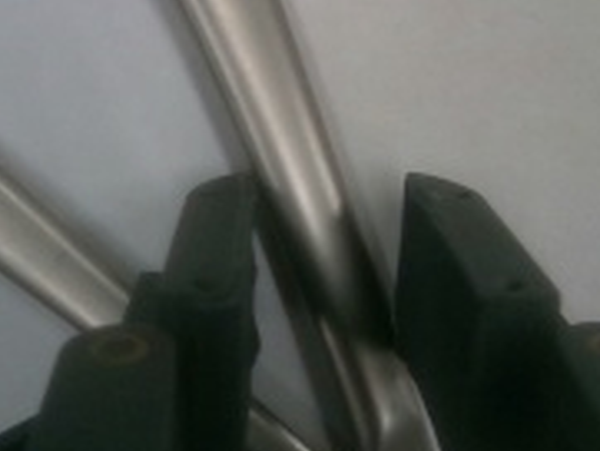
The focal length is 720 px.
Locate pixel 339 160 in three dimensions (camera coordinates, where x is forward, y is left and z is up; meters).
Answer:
(0.092, -0.005, 0.008)

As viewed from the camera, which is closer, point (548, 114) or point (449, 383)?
point (449, 383)

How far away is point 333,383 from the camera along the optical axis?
93mm

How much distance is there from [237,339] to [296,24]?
0.168ft

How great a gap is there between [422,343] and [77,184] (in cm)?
5.5

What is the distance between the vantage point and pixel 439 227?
0.080 meters

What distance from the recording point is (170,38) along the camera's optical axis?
9.0 cm

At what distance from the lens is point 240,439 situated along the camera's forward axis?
7.2 cm

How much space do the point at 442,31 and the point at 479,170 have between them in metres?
0.022

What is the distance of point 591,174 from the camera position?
11.5 cm

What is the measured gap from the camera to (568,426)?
0.211 ft

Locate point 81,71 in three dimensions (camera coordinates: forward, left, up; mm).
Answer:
(104, 32, 23)

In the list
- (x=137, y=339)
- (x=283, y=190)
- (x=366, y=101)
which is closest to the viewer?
(x=137, y=339)

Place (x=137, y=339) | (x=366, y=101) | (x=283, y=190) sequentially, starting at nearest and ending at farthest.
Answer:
(x=137, y=339) < (x=283, y=190) < (x=366, y=101)

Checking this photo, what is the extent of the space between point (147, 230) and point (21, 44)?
0.035 metres

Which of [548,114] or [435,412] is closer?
[435,412]

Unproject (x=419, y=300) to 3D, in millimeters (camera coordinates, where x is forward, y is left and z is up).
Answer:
(85, -14, -8)

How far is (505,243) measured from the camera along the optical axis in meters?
0.077

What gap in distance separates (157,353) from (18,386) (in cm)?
5.4

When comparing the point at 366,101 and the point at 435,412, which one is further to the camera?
the point at 366,101

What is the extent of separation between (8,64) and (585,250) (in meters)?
0.093

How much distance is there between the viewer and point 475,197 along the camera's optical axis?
0.087 metres

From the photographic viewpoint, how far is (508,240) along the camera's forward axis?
78mm
